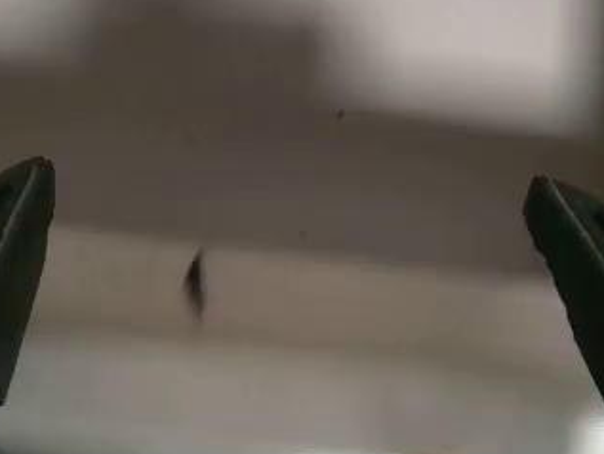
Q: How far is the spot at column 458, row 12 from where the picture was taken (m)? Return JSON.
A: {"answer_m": 0.286}
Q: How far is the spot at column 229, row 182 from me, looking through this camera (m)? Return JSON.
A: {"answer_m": 0.269}
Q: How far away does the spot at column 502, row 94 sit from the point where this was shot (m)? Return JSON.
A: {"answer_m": 0.287}
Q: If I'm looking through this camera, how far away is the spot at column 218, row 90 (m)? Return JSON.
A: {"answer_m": 0.268}
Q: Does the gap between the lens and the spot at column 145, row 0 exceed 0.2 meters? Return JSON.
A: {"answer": true}
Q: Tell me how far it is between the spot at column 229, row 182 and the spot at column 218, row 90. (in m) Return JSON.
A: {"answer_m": 0.040}
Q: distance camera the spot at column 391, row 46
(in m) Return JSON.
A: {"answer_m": 0.280}
